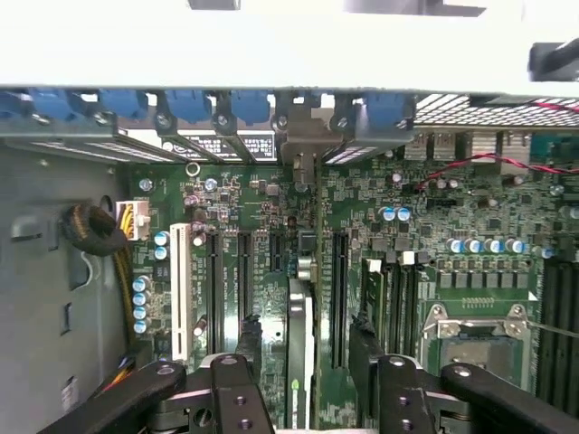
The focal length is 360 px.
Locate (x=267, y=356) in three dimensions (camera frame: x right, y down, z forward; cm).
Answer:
(-1.4, 9.1, 23.8)

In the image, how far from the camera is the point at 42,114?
0.12 meters

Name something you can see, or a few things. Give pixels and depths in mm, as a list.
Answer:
- motherboard (380, 245): 231 mm
- processor socket (475, 348): 239 mm
- gpu (299, 312): 168 mm

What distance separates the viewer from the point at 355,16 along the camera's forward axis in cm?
7.9

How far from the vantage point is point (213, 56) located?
0.08 metres

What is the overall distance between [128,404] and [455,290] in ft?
0.71

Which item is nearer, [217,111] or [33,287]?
[217,111]

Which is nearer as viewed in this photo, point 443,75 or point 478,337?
point 443,75

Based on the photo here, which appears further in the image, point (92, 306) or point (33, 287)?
point (92, 306)

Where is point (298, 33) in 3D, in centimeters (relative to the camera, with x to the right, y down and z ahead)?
(0.2, -4.2, 7.9)

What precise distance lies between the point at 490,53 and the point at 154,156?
16.2 cm

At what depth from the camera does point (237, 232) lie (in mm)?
231

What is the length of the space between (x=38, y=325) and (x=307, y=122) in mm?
145

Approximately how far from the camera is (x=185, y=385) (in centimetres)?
9.3

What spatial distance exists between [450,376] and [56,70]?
0.12 m

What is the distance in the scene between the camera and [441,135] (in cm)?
21.4

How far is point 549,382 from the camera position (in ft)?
0.80

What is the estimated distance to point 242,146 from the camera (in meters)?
0.16
